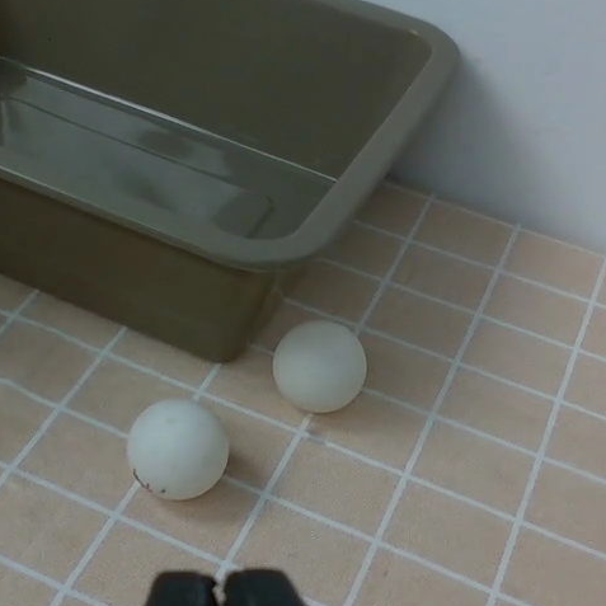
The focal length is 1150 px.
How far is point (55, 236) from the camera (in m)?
0.496
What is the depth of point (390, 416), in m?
0.505
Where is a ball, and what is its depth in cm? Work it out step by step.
Pixel: (178, 433)
Edges: (127, 449), (228, 449)
Apparent span = 228 - 127 = 101 px
Physical span ≈ 3.9 cm
Distance from the camera = focal length * physical span / apparent span = 1150 * 3.9 / 101 = 44.4 cm
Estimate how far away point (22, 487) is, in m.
0.457
